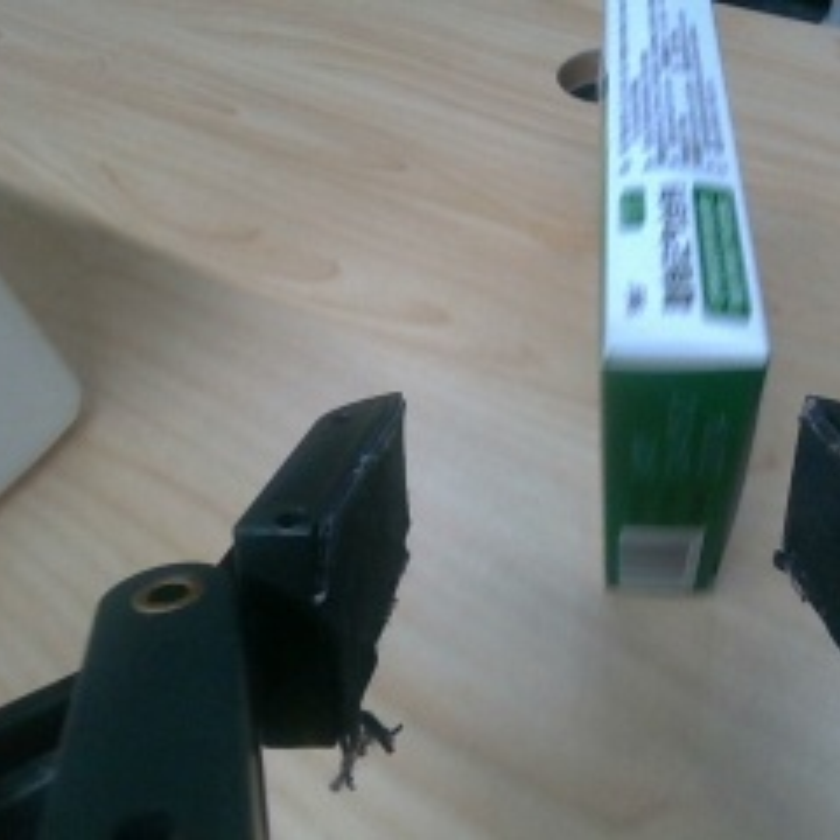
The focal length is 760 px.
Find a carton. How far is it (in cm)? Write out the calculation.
Location: (680, 295)
Opposite edges: (603, 298), (761, 295)
Size in the image = sqrt((761 - 603)^2 + (298 - 295)^2) = 158 px
True size: about 2.7 cm
Depth = focal length * true size / size in the image = 760 * 2.7 / 158 = 13.0 cm
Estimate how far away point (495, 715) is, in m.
0.182
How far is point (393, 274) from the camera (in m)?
0.277
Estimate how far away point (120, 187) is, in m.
0.319
